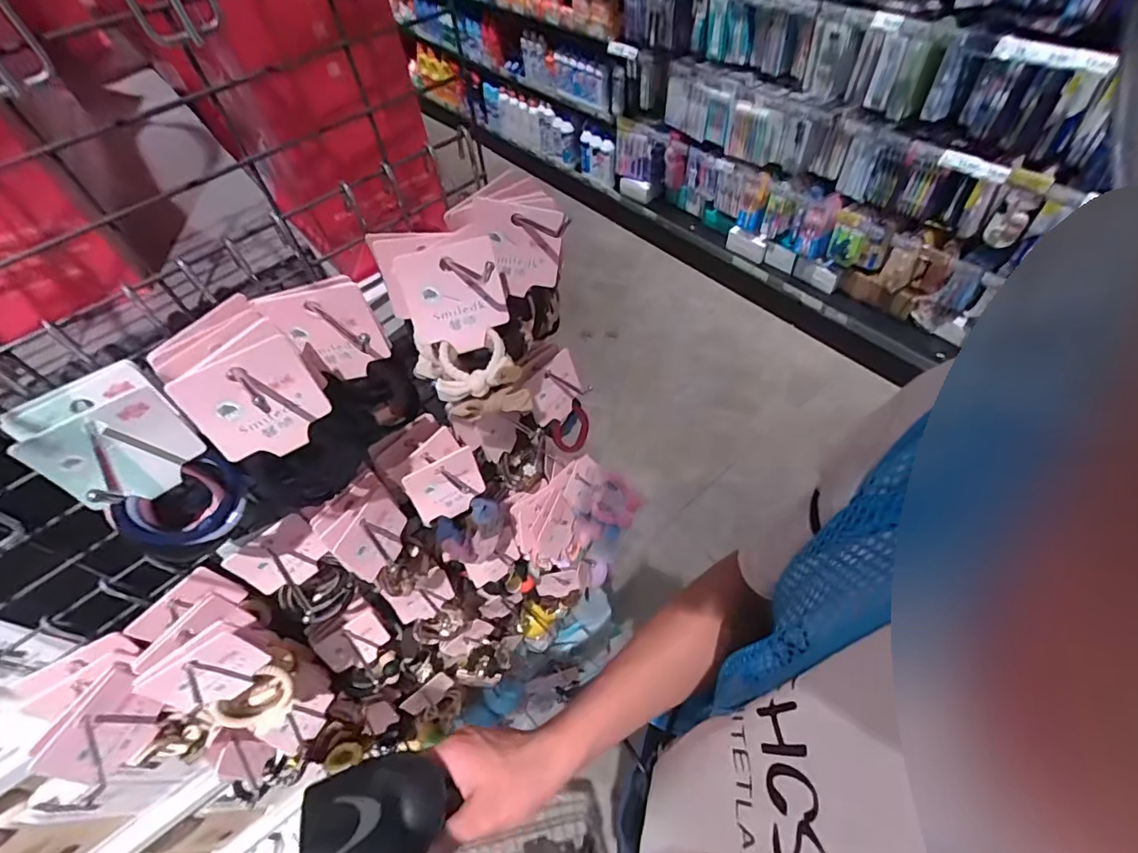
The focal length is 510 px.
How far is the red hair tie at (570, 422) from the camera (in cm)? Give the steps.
Endpoints: (587, 414), (555, 446)
Physical span ≈ 4.2 cm
Apparent span = √((587 - 555)² + (446 - 414)²) = 45 px
Depth = focal length · physical span / apparent span = 510 · 4.2 / 45 = 47.6 cm
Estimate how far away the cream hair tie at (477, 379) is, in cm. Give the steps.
Endpoints: (434, 385), (514, 362)
Physical span ≈ 4.9 cm
Apparent span = √((514 - 434)² + (385 - 362)²) = 83 px
Depth = focal length · physical span / apparent span = 510 · 4.9 / 83 = 30.1 cm
